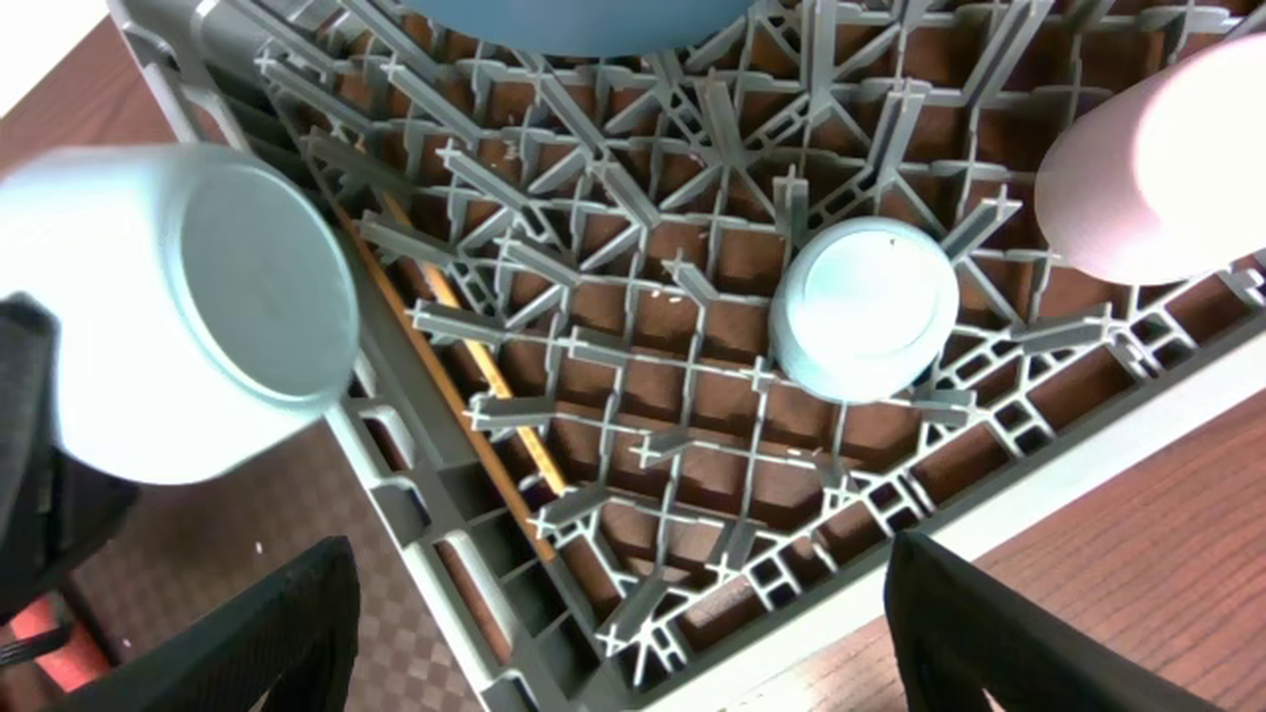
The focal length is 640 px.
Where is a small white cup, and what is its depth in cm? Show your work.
Pixel: (863, 309)
Opposite edges: (794, 263), (934, 357)
Size in pixels = √((934 − 794)² + (357 − 263)²) = 169 px
True size ≈ 5.7 cm
Depth = focal length × true size ÷ size in pixels = 640 × 5.7 ÷ 169 = 21.6 cm
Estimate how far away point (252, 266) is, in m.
0.211
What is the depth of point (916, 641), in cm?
8.8
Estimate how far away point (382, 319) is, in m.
0.353
